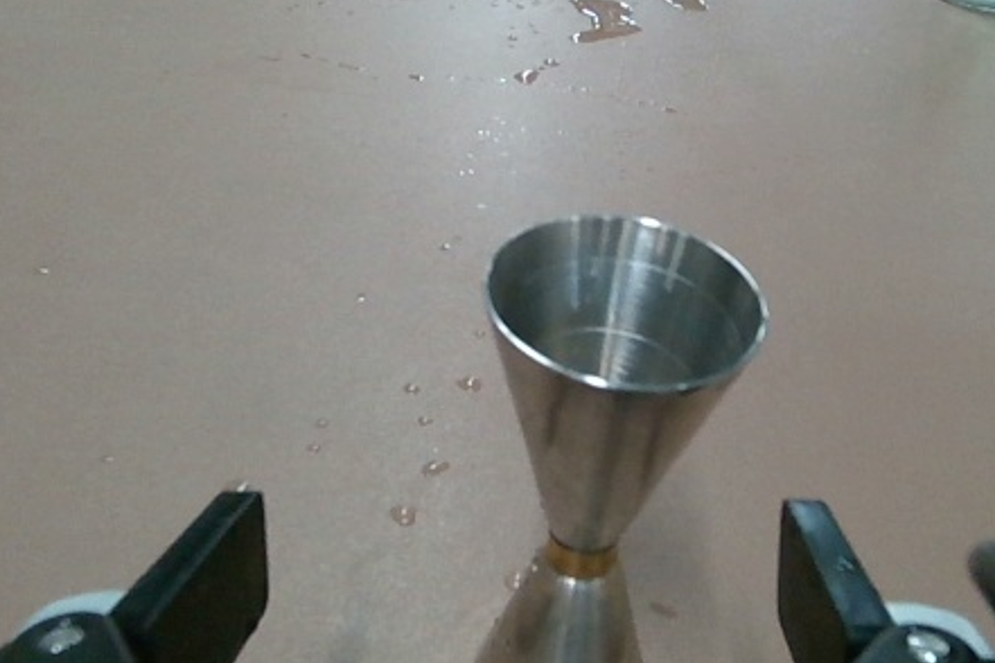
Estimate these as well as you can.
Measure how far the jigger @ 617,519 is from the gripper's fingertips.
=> about 1.9 centimeters
